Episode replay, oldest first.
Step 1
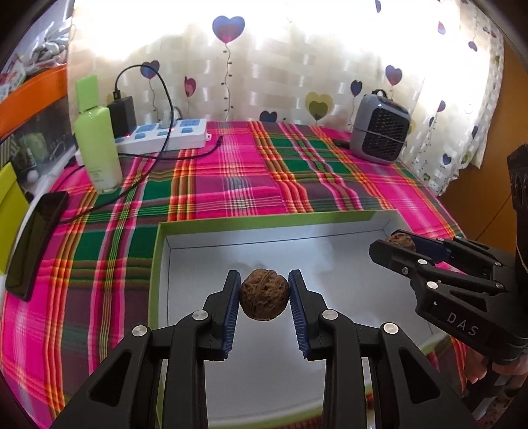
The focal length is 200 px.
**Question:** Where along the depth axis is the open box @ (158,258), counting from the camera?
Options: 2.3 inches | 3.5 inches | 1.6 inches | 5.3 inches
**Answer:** 5.3 inches

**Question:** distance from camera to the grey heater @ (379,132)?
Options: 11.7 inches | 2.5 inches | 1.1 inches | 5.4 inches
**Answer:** 11.7 inches

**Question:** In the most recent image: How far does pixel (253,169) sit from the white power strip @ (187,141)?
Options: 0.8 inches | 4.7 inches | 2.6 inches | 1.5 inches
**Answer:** 4.7 inches

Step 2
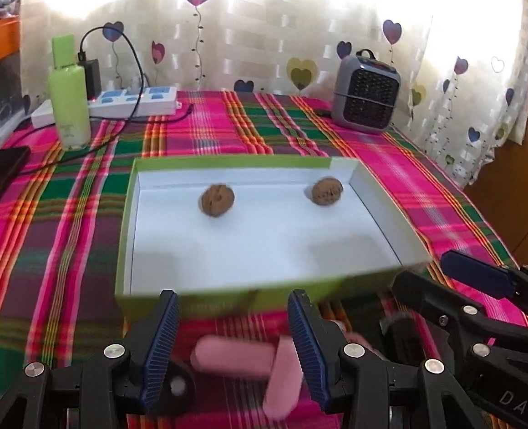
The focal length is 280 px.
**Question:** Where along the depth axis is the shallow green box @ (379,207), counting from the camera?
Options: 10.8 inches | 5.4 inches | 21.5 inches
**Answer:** 10.8 inches

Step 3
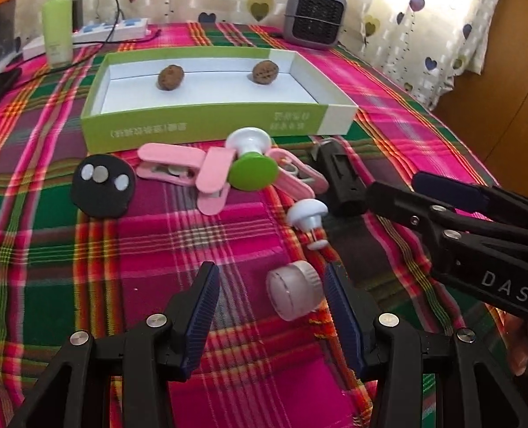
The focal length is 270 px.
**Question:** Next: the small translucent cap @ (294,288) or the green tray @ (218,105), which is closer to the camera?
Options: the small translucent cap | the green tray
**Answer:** the small translucent cap

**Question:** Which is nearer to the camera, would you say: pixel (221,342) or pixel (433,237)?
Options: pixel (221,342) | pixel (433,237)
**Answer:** pixel (433,237)

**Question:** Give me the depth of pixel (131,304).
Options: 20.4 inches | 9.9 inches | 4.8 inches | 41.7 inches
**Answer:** 4.8 inches

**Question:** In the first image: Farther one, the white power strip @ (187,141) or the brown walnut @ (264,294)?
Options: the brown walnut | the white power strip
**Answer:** the white power strip

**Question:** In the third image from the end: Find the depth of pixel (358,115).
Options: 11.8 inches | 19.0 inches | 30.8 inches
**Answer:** 11.8 inches

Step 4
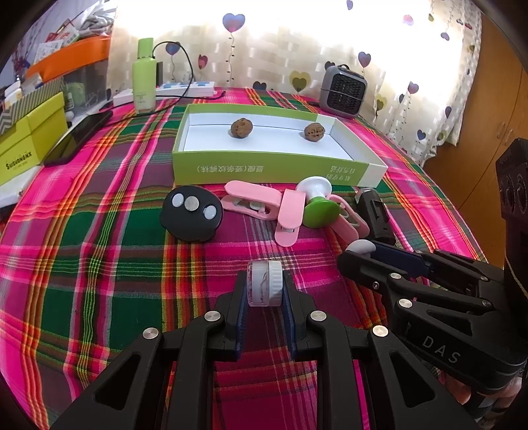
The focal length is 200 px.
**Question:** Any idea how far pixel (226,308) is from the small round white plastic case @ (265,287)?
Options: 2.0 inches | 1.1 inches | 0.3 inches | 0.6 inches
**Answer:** 1.1 inches

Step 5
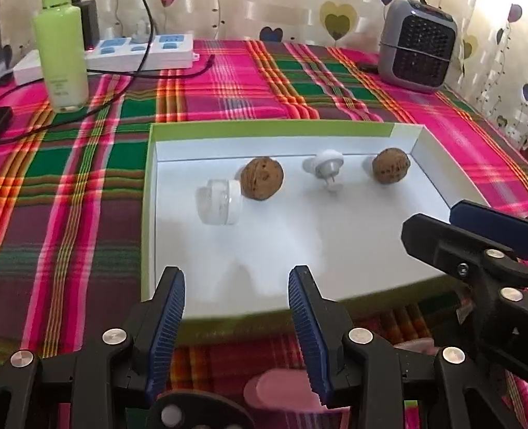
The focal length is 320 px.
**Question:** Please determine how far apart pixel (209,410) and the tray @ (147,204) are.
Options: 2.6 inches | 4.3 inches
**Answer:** 4.3 inches

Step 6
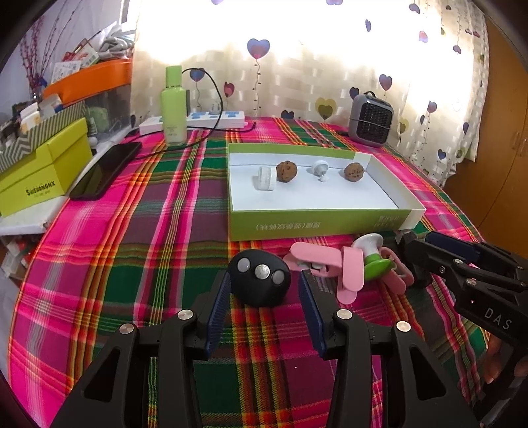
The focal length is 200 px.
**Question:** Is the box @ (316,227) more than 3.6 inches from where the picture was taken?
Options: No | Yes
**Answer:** Yes

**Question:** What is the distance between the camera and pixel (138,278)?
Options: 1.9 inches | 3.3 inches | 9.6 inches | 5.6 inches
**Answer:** 5.6 inches

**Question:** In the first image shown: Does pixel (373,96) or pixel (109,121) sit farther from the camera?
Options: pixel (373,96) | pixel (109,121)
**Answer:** pixel (373,96)

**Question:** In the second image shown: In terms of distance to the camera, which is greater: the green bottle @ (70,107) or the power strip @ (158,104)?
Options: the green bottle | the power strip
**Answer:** the power strip

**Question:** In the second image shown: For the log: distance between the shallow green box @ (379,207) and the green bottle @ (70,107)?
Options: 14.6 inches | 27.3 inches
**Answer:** 14.6 inches

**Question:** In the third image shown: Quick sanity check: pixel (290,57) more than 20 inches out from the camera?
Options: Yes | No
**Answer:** No

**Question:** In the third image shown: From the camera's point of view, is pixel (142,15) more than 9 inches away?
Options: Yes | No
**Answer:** Yes

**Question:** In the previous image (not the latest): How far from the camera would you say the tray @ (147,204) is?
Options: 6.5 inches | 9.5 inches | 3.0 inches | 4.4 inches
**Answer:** 6.5 inches

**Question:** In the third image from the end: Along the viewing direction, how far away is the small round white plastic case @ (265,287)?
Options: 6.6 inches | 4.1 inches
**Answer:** 4.1 inches

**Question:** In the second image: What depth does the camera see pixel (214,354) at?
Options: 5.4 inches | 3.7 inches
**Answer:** 5.4 inches

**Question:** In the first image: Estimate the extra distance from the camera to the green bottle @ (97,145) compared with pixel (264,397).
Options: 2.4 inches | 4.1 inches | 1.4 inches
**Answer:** 2.4 inches

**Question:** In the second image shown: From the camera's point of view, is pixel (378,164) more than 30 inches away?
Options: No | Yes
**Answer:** No

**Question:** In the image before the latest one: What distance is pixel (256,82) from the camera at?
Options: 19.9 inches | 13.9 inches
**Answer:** 13.9 inches

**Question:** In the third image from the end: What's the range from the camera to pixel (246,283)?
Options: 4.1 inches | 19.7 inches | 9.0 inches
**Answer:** 4.1 inches

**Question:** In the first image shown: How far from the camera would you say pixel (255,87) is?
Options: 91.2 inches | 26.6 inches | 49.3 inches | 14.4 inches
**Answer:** 14.4 inches

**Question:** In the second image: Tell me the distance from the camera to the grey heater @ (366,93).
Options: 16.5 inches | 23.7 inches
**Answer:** 16.5 inches

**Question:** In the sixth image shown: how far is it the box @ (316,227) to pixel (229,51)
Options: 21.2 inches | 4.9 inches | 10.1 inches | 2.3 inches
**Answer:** 21.2 inches

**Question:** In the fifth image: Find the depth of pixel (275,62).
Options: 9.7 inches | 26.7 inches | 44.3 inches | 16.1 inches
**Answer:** 16.1 inches

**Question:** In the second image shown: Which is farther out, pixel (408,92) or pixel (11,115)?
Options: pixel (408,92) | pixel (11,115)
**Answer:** pixel (408,92)

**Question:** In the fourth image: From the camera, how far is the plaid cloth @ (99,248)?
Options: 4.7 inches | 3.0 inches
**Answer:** 4.7 inches

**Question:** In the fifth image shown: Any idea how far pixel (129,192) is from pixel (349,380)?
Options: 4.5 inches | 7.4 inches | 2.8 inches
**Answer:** 7.4 inches

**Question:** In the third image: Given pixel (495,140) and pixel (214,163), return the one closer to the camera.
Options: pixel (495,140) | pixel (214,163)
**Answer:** pixel (214,163)

